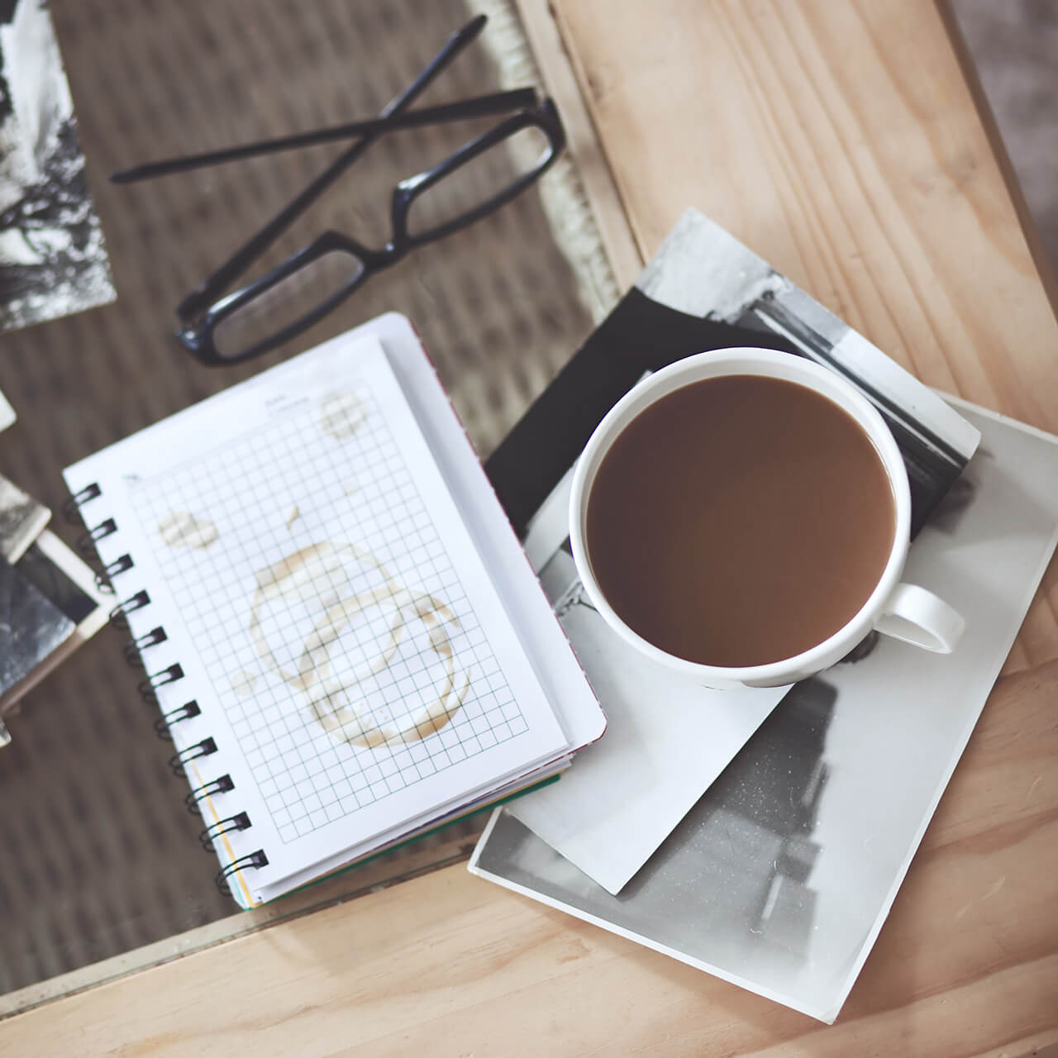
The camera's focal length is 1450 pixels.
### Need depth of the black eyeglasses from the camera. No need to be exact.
0.46 m

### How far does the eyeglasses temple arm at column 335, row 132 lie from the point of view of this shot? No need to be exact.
0.45 m

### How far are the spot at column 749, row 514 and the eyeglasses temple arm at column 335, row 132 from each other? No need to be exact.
0.18 m

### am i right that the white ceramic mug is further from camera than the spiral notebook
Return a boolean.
false

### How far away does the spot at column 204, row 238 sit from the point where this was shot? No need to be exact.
0.47 m

